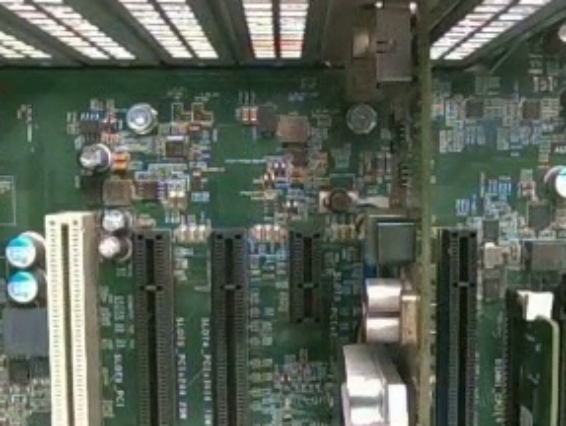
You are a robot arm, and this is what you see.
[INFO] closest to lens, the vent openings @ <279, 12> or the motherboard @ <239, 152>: the vent openings
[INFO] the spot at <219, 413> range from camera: 21 centimeters
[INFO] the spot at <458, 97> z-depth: 21 centimeters
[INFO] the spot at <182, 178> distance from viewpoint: 21 centimeters
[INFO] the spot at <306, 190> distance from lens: 21 centimeters
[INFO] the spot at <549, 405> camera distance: 19 centimeters
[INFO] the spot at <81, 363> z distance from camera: 20 centimeters
